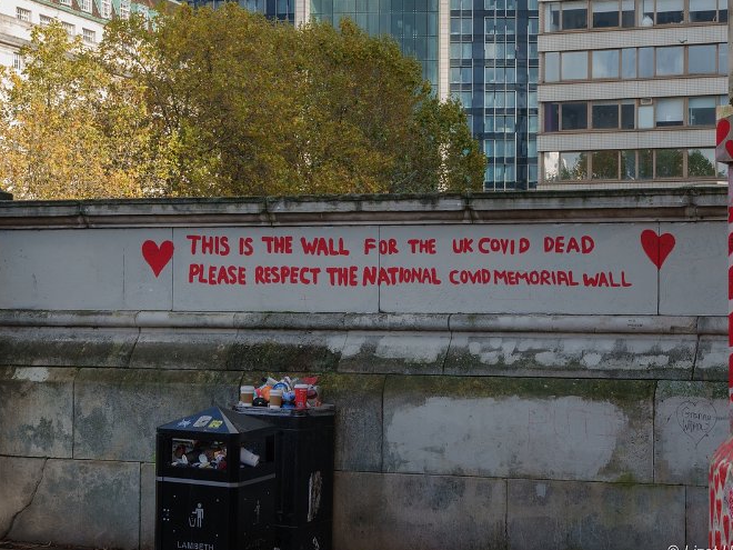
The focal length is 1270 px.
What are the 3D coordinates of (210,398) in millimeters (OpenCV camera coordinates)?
(-1114, 880, 9080)

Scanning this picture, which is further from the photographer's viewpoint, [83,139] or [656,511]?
[83,139]

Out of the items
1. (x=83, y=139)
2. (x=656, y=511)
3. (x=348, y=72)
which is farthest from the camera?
(x=348, y=72)

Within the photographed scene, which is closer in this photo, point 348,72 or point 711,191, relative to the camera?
point 711,191

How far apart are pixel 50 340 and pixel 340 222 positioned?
2.49 m

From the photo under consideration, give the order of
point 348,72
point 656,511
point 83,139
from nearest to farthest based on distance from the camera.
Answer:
point 656,511 → point 83,139 → point 348,72

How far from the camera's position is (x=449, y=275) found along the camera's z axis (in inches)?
352

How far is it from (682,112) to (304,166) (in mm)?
31397

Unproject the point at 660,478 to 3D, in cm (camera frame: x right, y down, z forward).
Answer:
(187, 130, 815)

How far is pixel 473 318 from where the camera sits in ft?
28.9

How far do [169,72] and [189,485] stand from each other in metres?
32.4

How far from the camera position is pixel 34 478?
31.5ft

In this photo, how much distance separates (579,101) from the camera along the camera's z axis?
67.5m

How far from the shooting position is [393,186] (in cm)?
4802

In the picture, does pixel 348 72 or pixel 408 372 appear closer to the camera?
pixel 408 372

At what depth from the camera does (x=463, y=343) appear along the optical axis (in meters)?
8.81

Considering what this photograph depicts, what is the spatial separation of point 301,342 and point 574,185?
58396mm

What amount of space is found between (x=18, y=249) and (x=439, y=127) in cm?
4160

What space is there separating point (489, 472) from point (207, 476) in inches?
79.5

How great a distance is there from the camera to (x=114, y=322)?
31.6ft

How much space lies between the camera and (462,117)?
53.1 meters

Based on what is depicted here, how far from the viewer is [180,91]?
38189 mm

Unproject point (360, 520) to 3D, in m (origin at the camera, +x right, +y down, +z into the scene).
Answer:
(-0.04, 1.68, 8.74)
